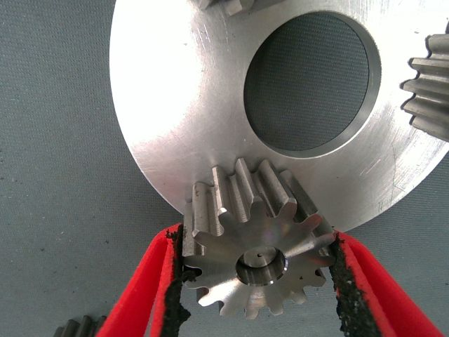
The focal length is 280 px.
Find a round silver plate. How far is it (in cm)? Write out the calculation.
Pixel: (183, 126)
Edges: (116, 115), (410, 115)
Span in pixels = 410 - 116 = 294 px
Physical span: about 10.6 cm
Depth = focal length * physical span / span in pixels = 280 * 10.6 / 294 = 10.1 cm
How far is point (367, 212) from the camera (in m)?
0.12
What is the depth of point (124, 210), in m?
0.11
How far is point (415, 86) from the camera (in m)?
0.10
